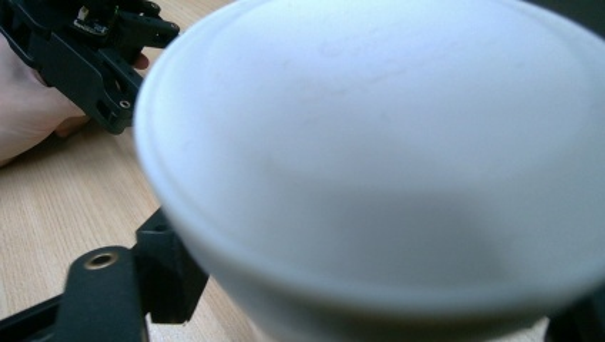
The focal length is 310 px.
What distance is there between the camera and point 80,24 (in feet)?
0.537

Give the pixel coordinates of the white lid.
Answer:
(371, 143)

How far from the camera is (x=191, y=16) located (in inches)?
13.19

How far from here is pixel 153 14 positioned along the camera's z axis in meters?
0.204
